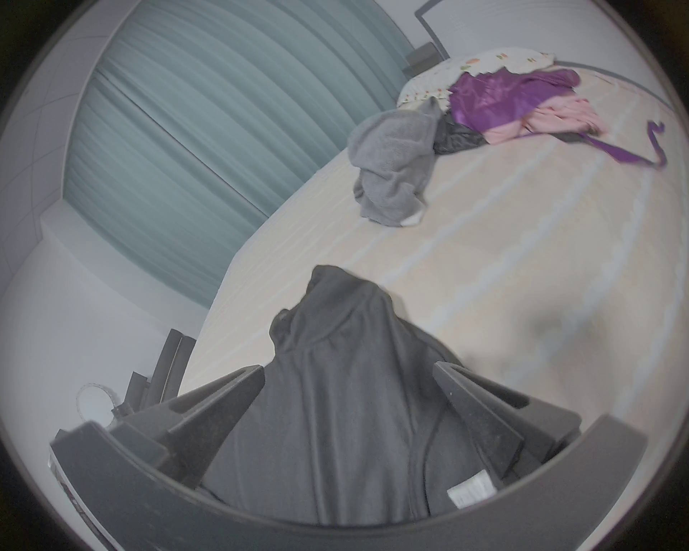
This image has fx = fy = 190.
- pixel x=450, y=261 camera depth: 17.7 cm
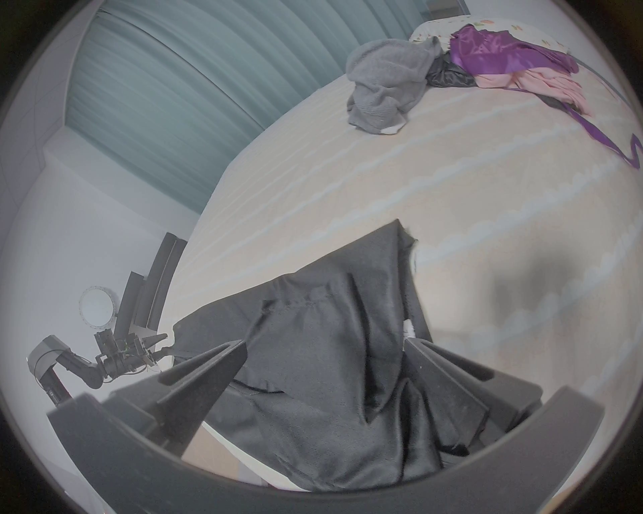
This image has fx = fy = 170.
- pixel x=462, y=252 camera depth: 11.6 cm
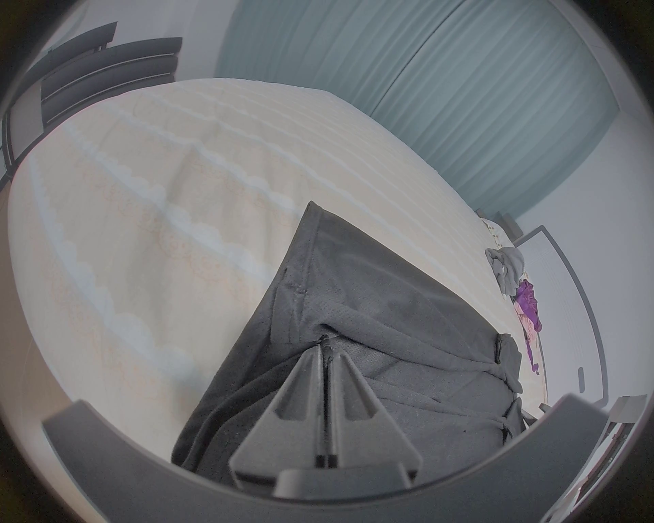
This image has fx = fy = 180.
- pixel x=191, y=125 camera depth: 15.7 cm
